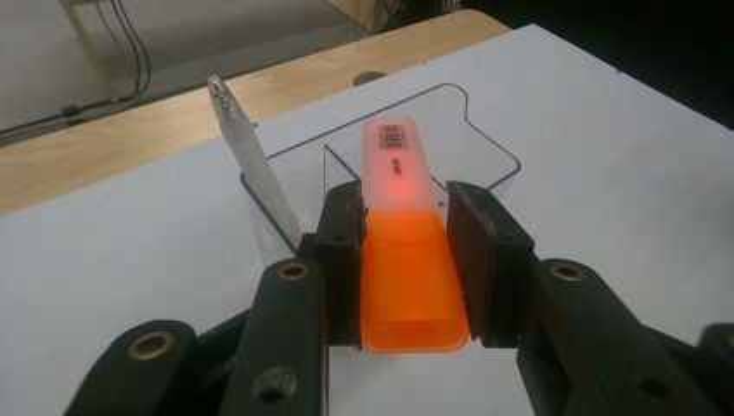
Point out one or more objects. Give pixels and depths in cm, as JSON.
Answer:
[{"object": "organizer", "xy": [490, 144], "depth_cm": 20.4}, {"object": "highlighter", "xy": [402, 252], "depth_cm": 9.6}, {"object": "white pen", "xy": [253, 170], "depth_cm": 14.8}]

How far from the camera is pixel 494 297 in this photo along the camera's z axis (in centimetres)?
7.9

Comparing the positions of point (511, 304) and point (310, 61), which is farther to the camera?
point (310, 61)

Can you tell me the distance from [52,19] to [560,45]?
2124 mm

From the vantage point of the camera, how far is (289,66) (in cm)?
42.1

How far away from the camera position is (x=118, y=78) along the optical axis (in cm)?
142.3

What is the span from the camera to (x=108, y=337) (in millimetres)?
206

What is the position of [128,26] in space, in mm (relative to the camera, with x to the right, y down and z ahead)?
(-1049, -799, 1642)

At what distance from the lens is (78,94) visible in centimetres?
136.2

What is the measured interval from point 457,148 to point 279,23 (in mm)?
1884

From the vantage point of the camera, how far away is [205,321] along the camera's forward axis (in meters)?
0.216

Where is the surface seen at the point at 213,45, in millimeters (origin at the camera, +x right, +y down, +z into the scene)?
(-673, -713, 1643)

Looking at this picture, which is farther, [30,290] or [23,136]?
[23,136]

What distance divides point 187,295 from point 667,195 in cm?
38.0

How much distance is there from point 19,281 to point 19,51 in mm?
1861

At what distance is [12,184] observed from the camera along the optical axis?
288 millimetres

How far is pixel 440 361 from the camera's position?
0.701 feet

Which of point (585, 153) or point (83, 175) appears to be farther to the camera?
point (585, 153)
